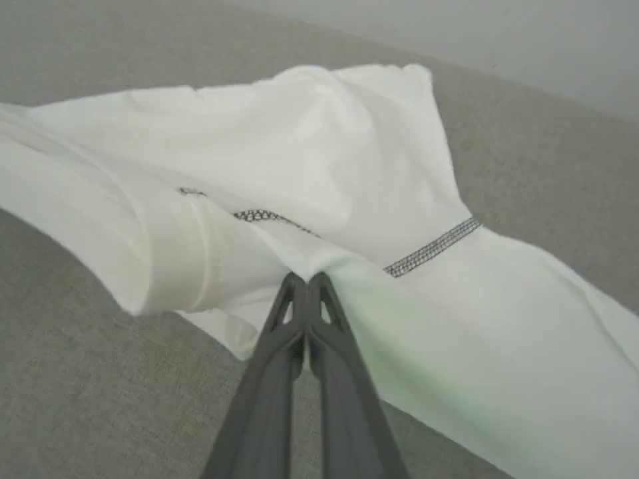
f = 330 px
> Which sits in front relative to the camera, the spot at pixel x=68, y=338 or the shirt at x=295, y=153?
The spot at pixel x=68, y=338.
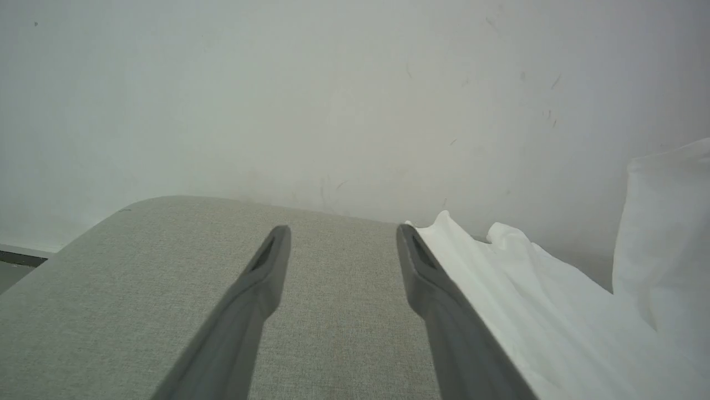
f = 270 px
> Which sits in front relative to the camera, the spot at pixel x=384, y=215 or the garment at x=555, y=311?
The garment at x=555, y=311.
